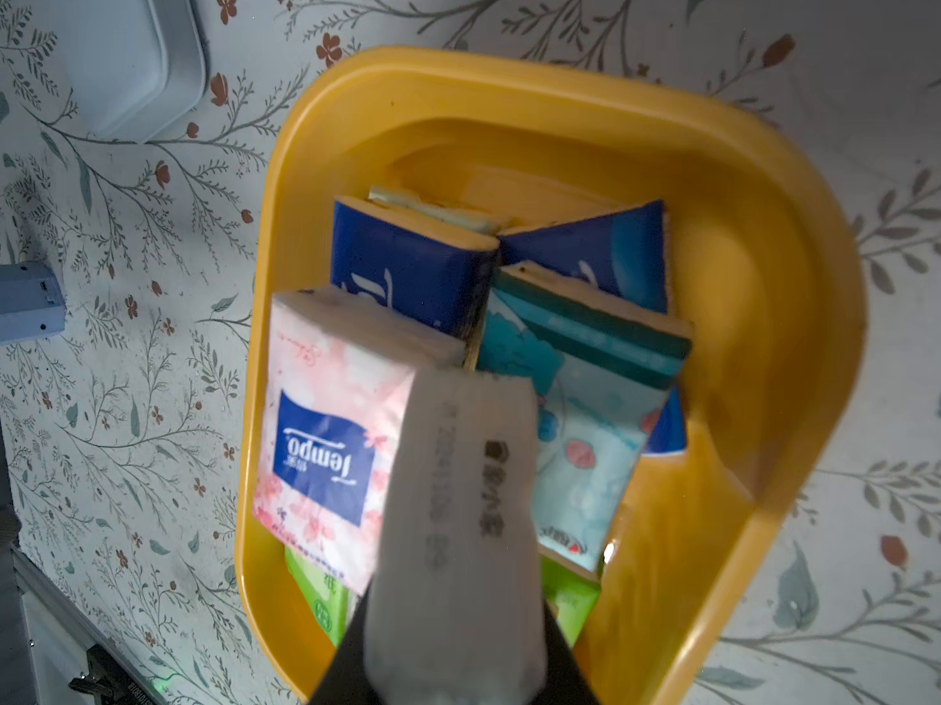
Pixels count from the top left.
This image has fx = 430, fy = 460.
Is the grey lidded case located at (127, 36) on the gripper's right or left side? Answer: Going by the photo, left.
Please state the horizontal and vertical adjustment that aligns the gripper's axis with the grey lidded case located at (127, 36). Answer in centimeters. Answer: Move the gripper 17.6 cm left and 11.4 cm up.
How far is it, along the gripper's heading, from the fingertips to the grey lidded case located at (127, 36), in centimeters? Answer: 20.2 cm forward.
